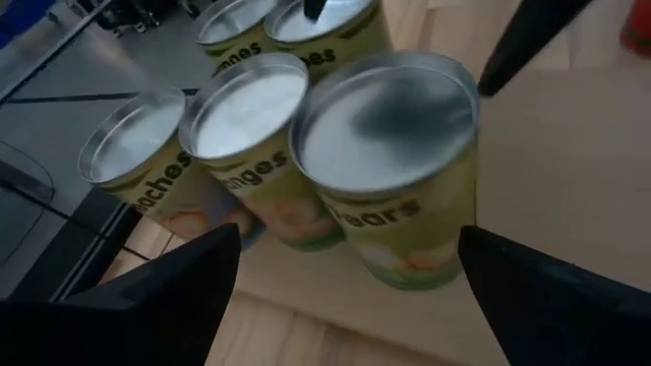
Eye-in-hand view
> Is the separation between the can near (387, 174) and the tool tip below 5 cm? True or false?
true
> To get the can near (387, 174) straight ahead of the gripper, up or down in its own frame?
up
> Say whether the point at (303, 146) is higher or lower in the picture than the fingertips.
higher
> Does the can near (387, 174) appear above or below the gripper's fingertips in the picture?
above
